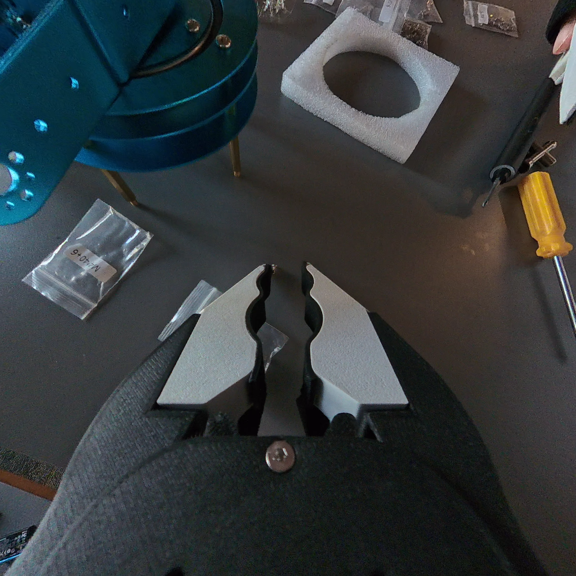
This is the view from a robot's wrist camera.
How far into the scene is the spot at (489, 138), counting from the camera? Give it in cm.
around 21.3cm

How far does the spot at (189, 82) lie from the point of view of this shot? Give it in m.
around 0.094m

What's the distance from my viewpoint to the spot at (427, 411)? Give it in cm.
around 6.2cm

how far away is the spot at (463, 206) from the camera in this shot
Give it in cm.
around 19.0cm

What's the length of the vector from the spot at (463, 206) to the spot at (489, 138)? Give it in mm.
around 82mm

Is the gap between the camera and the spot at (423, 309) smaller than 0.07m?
no

